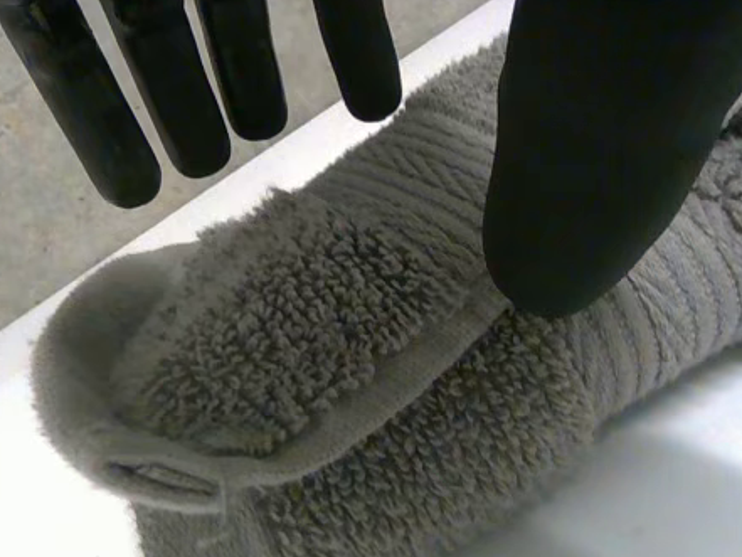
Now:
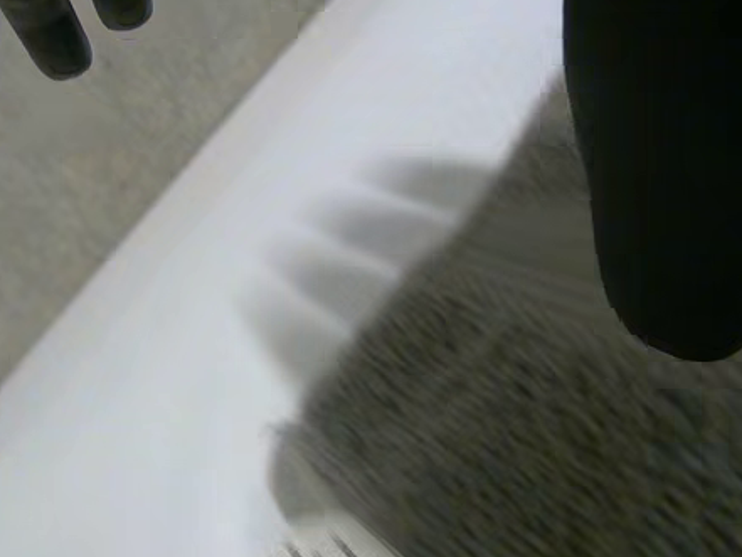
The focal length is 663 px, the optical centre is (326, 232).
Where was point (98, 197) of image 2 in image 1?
out of view
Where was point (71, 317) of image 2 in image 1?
out of view
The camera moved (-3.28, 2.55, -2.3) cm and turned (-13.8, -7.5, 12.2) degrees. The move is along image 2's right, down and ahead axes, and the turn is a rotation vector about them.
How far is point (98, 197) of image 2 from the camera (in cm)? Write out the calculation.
Same point in image 1: out of view, so can't triangulate
Estimated depth ≈ 54.2 cm
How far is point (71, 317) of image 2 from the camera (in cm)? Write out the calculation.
Same point in image 1: out of view, so can't triangulate
Estimated depth ≈ 52.2 cm
